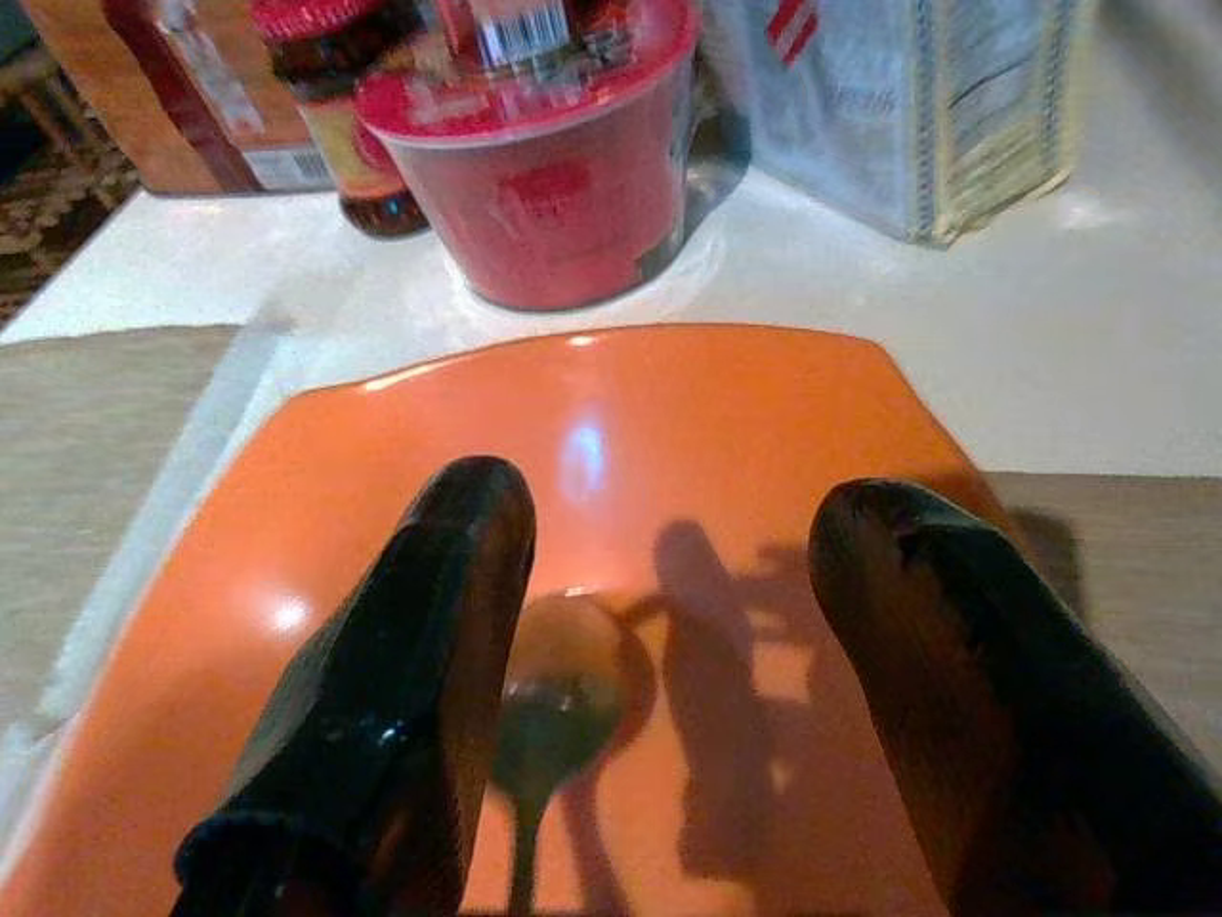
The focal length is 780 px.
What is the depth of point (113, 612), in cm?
27.0
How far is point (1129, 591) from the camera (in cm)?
17.8
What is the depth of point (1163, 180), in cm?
26.9
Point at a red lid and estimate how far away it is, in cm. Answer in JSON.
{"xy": [659, 42], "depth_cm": 25.3}
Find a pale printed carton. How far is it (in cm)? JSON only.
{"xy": [936, 106], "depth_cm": 22.3}
